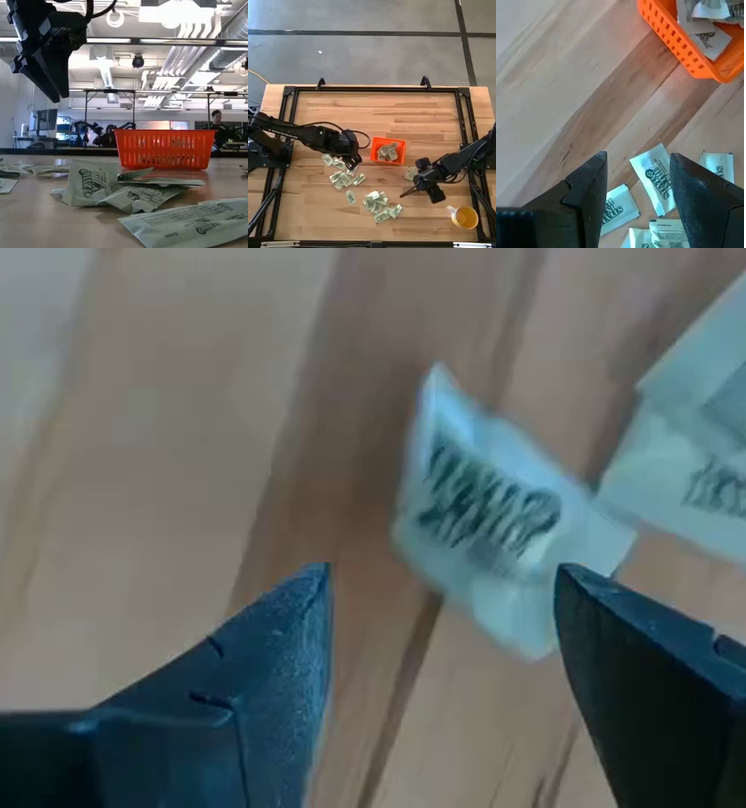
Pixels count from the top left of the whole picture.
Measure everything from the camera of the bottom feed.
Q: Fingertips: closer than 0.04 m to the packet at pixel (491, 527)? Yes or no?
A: yes
